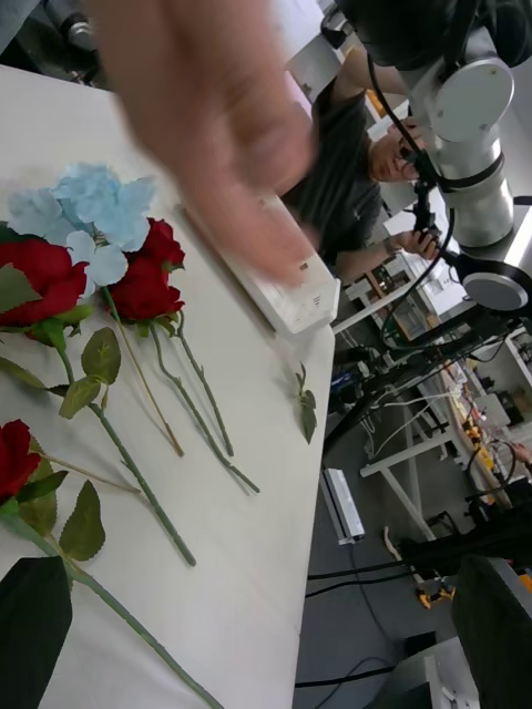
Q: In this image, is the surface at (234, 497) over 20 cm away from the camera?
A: Yes
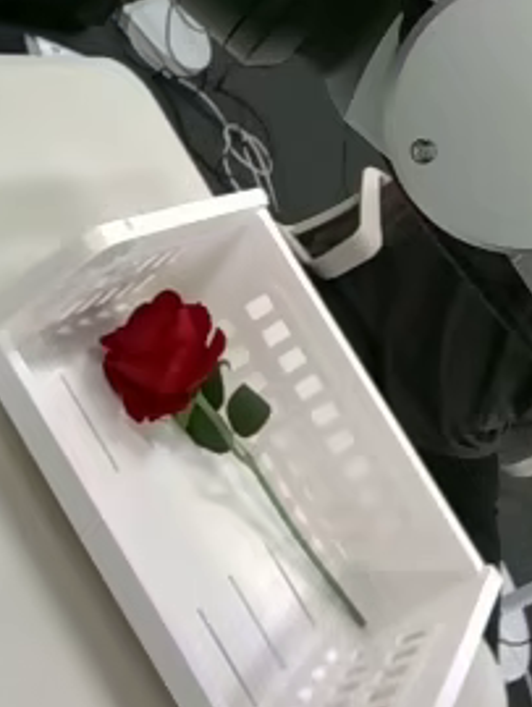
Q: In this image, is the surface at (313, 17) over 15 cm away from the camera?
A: Yes
